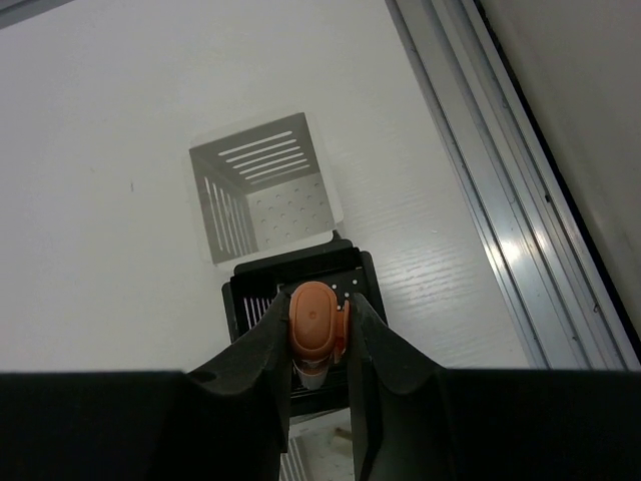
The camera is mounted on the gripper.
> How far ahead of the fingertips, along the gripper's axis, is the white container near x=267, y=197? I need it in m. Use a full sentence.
Ignoring sideways offset, the white container near x=267, y=197 is ahead of the fingertips along the approach axis by 0.169m.
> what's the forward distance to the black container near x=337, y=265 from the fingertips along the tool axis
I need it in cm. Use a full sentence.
The axial distance from the jaws to the black container near x=337, y=265 is 6.2cm.
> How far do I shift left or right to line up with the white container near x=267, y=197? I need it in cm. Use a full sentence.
The lateral move that lines the hand up with the white container near x=267, y=197 is 4.6cm left.
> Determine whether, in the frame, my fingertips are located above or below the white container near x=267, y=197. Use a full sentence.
The fingertips appear below the white container near x=267, y=197 in the frame.
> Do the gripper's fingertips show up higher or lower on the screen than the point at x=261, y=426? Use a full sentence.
In the image, the gripper's fingertips appear higher than the point at x=261, y=426.
